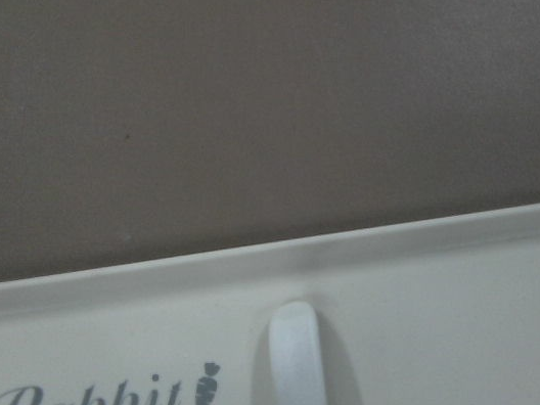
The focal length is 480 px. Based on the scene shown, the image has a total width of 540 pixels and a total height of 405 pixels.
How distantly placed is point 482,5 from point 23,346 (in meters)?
0.23

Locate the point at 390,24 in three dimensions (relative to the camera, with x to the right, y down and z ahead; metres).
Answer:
(0.053, -0.078, 0.208)

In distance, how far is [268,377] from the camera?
0.17 meters

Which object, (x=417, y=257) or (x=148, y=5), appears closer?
(x=417, y=257)

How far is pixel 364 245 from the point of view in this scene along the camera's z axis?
174 millimetres

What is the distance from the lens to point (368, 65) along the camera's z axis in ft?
0.66

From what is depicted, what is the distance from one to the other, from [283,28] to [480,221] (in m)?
0.12

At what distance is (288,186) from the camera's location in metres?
0.19

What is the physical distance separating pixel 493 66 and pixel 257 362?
0.512 ft

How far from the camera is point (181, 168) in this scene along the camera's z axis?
0.626 ft

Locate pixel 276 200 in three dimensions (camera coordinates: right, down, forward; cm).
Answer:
(0.3, -0.1, 18.6)

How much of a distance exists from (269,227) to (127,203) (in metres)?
0.06

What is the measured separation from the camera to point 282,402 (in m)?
0.16

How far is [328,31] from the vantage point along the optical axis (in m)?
0.21

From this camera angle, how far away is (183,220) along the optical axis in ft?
0.61

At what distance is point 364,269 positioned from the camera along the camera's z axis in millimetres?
176

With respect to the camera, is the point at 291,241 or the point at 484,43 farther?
the point at 484,43

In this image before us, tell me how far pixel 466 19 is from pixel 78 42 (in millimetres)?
169

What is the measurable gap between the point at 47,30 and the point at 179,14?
57 millimetres

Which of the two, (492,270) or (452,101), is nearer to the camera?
(492,270)

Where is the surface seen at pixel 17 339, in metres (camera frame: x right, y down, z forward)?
(-0.090, 0.049, 0.171)
